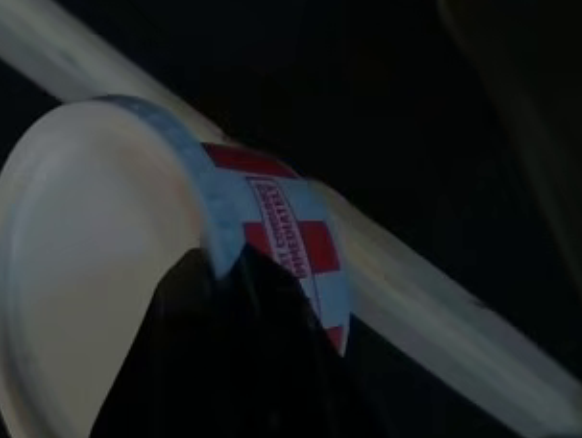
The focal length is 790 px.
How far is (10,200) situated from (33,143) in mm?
15

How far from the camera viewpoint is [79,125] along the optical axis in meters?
0.136

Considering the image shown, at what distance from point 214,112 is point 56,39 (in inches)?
4.45

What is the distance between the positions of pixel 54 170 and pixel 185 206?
42 mm

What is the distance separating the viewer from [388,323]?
0.569 meters

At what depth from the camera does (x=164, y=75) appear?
1.634 feet

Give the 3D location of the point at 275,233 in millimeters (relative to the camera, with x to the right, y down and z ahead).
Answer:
(-3, 2, 131)

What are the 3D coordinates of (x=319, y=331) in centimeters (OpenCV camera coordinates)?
(0.3, 1.2, 8.9)

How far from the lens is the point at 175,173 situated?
0.116 meters

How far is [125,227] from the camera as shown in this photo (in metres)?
0.138

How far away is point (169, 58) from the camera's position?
0.492m

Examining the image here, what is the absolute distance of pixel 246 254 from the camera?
0.102m

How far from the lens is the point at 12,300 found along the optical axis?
0.158 m

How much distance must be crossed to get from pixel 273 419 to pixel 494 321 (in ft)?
1.682

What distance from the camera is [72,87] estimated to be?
0.502 m

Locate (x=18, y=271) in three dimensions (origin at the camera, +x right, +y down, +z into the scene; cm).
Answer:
(-5.6, 1.1, 15.6)

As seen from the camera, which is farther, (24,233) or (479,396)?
(479,396)

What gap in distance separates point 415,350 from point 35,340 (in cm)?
45.1
